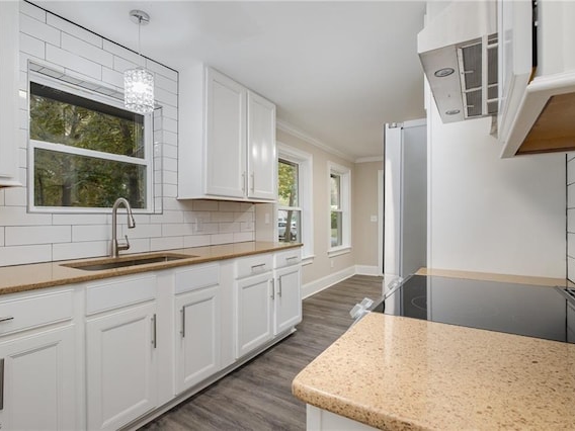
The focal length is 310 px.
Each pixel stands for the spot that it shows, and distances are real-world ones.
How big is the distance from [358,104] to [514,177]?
2.06 meters

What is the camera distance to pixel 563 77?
1.17 ft

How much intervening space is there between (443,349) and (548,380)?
171 mm

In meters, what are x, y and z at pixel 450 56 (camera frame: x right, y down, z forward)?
(0.40, -0.39, 0.77)

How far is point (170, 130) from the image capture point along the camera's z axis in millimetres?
2449

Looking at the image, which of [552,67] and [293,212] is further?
[293,212]

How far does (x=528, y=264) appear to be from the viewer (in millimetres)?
1452

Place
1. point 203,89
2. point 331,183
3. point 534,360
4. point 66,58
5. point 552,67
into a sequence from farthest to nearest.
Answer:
point 331,183 > point 203,89 > point 66,58 > point 534,360 > point 552,67

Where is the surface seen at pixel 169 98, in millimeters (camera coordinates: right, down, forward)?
(-942, -933, 2454)

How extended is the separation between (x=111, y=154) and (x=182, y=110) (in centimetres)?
67

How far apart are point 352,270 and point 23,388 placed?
5.41 metres

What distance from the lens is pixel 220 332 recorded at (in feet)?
6.97

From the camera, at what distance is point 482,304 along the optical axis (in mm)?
1012

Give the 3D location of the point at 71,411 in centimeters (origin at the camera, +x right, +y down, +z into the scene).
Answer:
(-95, 86, 134)

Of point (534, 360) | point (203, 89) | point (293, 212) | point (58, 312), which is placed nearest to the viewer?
point (534, 360)

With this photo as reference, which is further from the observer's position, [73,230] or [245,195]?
[245,195]

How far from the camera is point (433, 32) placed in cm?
76

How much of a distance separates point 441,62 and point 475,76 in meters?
0.15

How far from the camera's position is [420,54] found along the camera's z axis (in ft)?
2.55

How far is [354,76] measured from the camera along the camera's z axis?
2.60m

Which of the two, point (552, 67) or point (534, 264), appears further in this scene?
point (534, 264)

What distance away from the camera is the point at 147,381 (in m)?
1.66

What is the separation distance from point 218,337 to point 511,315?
1732mm
